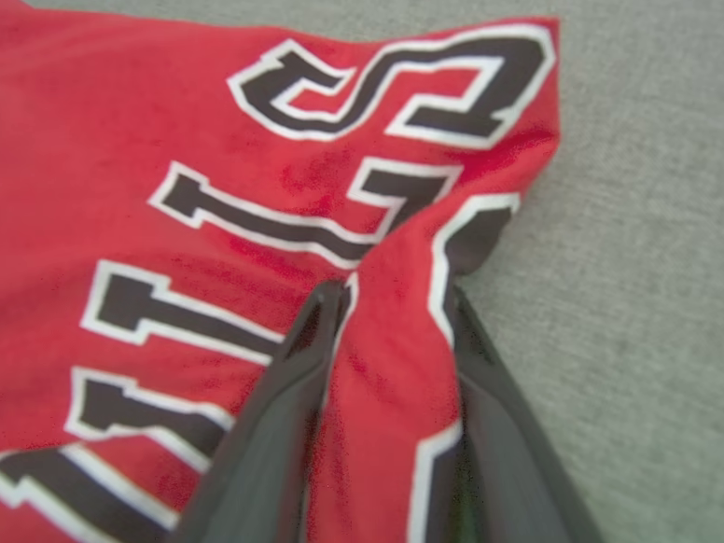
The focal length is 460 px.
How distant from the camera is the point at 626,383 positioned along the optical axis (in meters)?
0.082

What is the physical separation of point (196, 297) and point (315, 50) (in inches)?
3.21

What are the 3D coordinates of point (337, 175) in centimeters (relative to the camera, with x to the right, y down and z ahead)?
(-0.6, -2.4, 11.6)

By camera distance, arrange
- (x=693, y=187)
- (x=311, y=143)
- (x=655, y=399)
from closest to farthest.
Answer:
(x=655, y=399)
(x=693, y=187)
(x=311, y=143)

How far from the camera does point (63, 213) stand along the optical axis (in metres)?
0.120

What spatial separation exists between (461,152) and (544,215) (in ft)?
0.078

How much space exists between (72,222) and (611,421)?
130 mm

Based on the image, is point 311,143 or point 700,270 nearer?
point 700,270

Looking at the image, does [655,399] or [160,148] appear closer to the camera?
[655,399]

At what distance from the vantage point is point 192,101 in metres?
0.132

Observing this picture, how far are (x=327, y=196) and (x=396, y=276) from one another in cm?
3.4

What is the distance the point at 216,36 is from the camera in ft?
0.460

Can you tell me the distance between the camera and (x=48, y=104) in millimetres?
133

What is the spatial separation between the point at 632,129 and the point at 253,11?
123mm

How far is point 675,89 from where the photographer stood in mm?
117

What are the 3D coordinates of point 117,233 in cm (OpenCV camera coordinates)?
(-6.0, -0.9, 11.7)

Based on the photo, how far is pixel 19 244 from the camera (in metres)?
0.117

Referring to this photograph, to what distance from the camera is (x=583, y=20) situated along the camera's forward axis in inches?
5.35

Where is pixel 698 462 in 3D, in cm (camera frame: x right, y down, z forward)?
(5.8, 3.3, 7.4)

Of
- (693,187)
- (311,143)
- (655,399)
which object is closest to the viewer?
(655,399)

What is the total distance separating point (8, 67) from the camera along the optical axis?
0.140 metres

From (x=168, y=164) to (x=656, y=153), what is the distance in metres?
0.125

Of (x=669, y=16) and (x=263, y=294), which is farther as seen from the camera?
(x=669, y=16)
